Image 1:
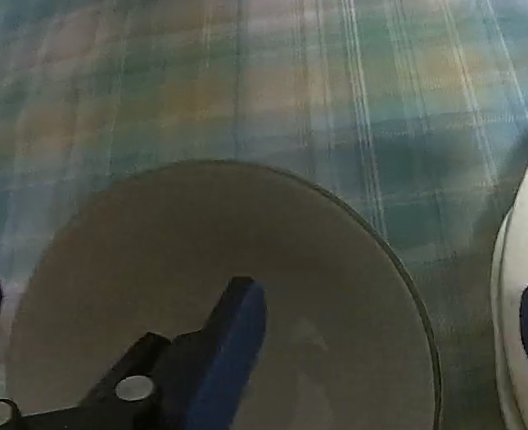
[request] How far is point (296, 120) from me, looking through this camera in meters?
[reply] 0.228 metres.
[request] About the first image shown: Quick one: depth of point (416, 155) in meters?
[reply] 0.209 metres.
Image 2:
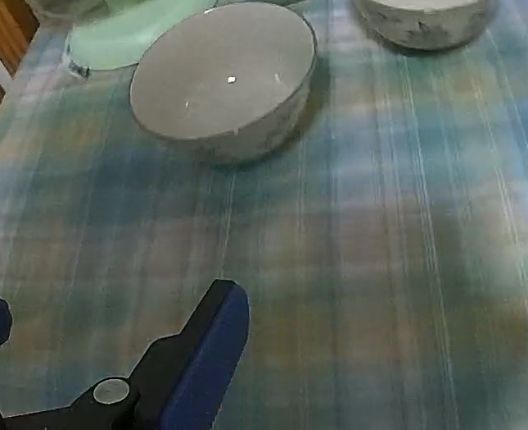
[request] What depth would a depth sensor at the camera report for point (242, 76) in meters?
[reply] 0.357 metres.
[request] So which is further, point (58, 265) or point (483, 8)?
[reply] Point (58, 265).
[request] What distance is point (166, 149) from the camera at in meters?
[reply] 0.381 metres.
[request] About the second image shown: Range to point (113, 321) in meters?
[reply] 0.316 metres.
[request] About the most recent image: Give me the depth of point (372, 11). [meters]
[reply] 0.319 metres.
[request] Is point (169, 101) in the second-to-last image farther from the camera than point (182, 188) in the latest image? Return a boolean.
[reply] False
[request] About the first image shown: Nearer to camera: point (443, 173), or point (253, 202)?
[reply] Point (253, 202).
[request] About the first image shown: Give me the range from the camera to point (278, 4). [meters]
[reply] 0.257 metres.
